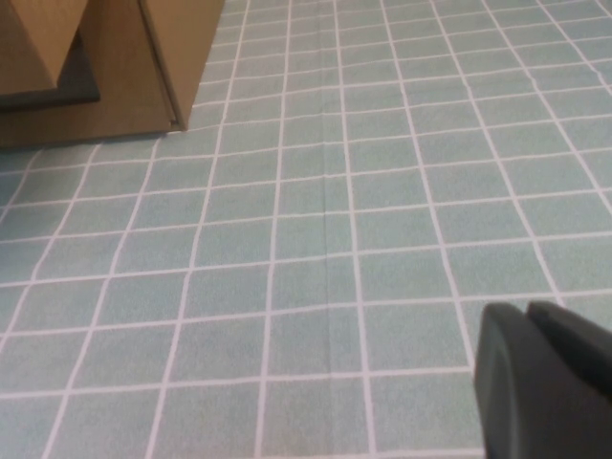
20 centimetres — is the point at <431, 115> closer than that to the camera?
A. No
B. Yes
A. No

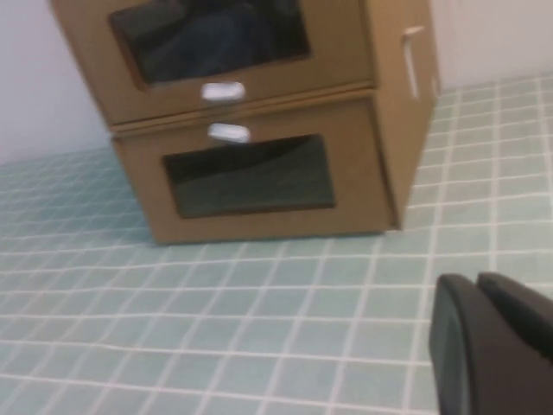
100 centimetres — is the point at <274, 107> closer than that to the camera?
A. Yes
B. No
A. Yes

